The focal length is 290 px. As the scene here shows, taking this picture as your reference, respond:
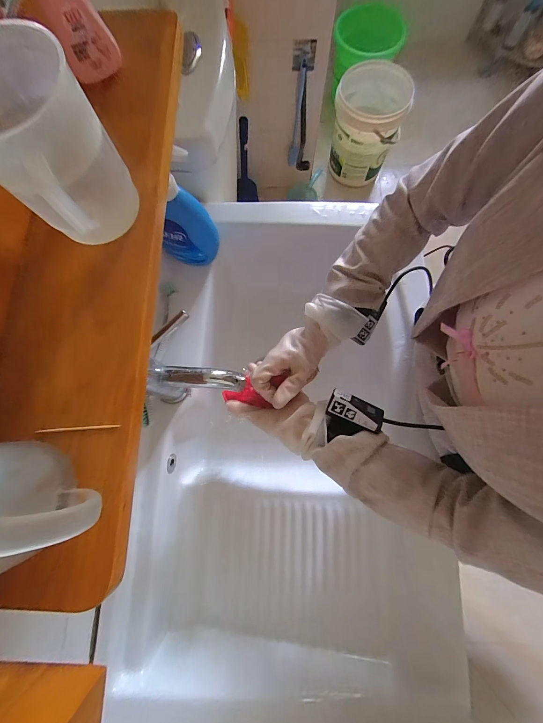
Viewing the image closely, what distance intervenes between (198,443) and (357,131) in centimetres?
144.5

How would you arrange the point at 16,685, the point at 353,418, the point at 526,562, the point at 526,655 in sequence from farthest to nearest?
the point at 526,655, the point at 353,418, the point at 526,562, the point at 16,685

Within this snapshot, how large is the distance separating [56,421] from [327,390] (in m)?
0.431

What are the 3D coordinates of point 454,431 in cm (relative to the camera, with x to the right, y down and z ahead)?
(15.6, 6.0, 25.0)

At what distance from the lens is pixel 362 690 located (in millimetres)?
404

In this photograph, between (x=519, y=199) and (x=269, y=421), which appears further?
(x=269, y=421)

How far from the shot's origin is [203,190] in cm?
57.9

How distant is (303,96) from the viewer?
112.5cm

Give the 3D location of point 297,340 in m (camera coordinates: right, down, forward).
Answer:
(0.036, -0.029, 0.404)

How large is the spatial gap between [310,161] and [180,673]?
5.745 feet

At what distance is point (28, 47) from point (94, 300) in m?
0.153

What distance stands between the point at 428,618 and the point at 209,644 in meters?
0.336

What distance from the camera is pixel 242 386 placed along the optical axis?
0.407m

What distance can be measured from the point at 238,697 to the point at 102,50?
76.0 centimetres

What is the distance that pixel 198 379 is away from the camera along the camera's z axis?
38.3 cm

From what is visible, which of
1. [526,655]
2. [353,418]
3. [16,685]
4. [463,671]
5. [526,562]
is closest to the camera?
[16,685]

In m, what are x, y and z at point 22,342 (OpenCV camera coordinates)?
(-0.200, -0.016, 0.235)

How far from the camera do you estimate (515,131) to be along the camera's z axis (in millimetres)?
235

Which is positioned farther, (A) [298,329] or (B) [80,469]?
(A) [298,329]

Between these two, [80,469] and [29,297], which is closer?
[80,469]

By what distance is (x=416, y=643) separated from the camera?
430 millimetres

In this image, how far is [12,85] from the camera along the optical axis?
19.3cm

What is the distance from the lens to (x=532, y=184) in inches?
7.73
